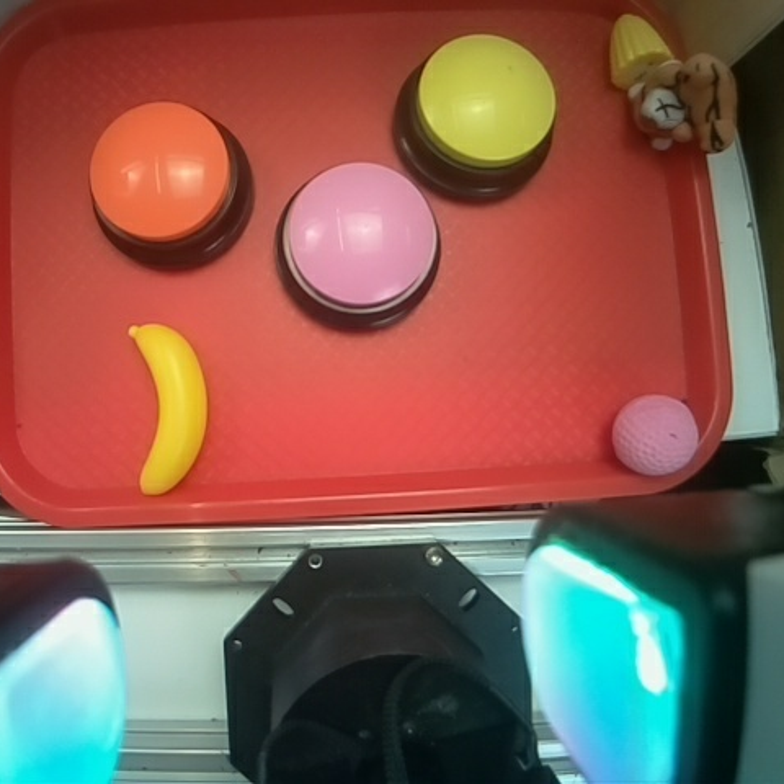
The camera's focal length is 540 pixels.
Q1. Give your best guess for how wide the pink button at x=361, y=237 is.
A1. 0.079m

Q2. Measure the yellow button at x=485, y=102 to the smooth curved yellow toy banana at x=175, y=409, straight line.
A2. 0.220m

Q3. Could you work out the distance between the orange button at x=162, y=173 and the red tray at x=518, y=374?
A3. 0.212m

